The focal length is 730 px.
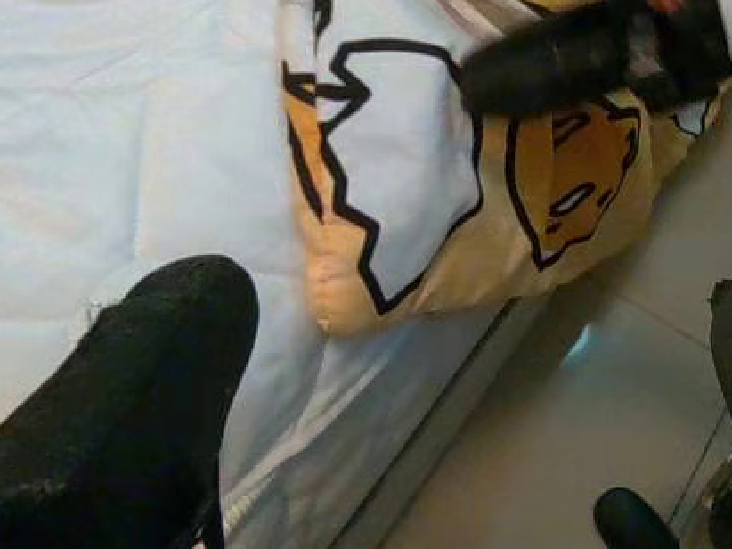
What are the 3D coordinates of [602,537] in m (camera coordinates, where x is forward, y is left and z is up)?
(0.789, -0.261, -0.291)

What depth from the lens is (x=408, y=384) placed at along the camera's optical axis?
428 mm

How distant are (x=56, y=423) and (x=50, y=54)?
31.0cm

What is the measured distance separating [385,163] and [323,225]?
0.04 m

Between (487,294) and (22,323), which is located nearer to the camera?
(22,323)

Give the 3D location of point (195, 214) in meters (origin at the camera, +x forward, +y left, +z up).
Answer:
(0.304, 0.070, 0.024)

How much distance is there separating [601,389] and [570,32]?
26.07 inches

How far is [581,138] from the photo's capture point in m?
0.38

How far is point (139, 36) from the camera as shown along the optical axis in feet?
1.10

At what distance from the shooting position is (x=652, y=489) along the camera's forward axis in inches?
31.85

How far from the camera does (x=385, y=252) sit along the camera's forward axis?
0.30 metres

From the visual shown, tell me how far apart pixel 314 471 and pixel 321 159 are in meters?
0.17

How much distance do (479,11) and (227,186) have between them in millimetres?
140

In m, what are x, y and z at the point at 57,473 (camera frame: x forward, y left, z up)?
(0.061, 0.025, -0.016)

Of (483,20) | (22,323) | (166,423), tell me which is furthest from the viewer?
(483,20)

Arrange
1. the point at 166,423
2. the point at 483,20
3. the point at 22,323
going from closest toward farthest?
the point at 166,423 → the point at 22,323 → the point at 483,20

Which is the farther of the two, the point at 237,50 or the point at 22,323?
the point at 237,50

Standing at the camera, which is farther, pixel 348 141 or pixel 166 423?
pixel 348 141

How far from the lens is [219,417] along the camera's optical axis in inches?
3.50

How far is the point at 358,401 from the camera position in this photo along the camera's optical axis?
37.3 centimetres

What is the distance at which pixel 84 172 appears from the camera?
30.5 cm

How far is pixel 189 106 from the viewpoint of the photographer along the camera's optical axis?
12.65 inches

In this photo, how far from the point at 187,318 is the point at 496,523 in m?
0.80
